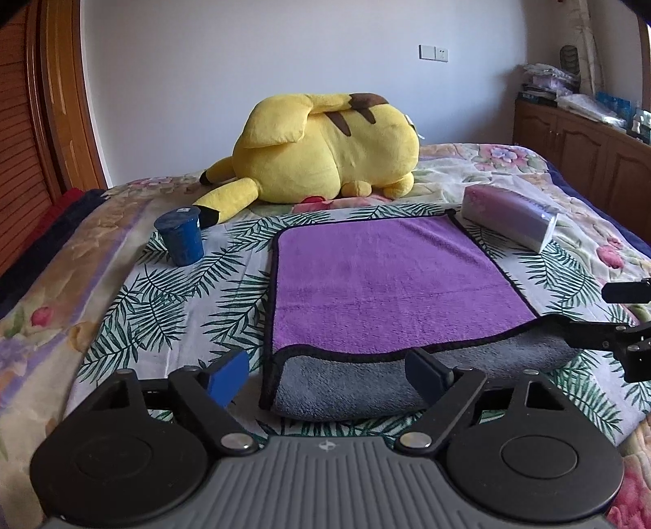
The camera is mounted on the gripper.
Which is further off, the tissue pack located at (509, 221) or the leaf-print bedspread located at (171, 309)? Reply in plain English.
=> Of the two, the tissue pack located at (509, 221) and the leaf-print bedspread located at (171, 309), the farther is the tissue pack.
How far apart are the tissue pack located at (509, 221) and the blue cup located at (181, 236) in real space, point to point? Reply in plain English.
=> The direct distance between the tissue pack located at (509, 221) and the blue cup located at (181, 236) works out to 48.4 centimetres.
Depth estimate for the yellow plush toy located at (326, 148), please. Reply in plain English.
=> The yellow plush toy located at (326, 148) is at a depth of 55.1 centimetres.
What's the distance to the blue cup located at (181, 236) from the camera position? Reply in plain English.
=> The range from the camera to the blue cup located at (181, 236) is 36.8 centimetres.
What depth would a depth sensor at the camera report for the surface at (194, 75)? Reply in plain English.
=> Seen from the camera, the surface at (194, 75) lies at a depth of 119.2 centimetres.
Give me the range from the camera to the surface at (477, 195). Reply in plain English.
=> Judging by eye, the surface at (477, 195) is 43.9 centimetres from the camera.
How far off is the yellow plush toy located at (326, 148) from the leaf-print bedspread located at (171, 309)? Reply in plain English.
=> Measured in 3D, the distance from the leaf-print bedspread located at (171, 309) to the yellow plush toy located at (326, 148) is 41.3 centimetres.
